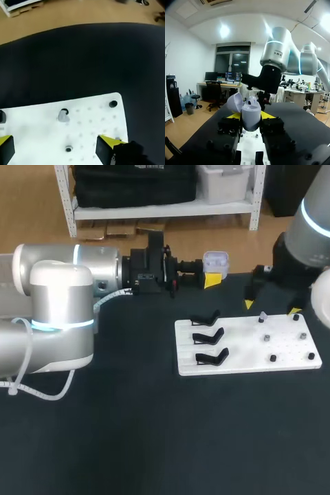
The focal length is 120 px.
**Out of the white board at pixel [33, 129] and pixel [104, 0], which is closer in?**
That would be the white board at pixel [33, 129].

**Can you measure the small earbud at pixel [64, 114] to the white board at pixel [33, 129]?**
I'd say 0.07 m.

**What's the range from the camera to the small earbud at pixel [64, 114]?**
0.16 m or so.

**please estimate depth for pixel [43, 158]**
0.16 m or so.

**Pixel [71, 8] is how far from the camera?**
1.40 m or so.

**Is pixel [93, 54] located more distant from the camera compared to pixel [38, 5]? (Y/N)**
N

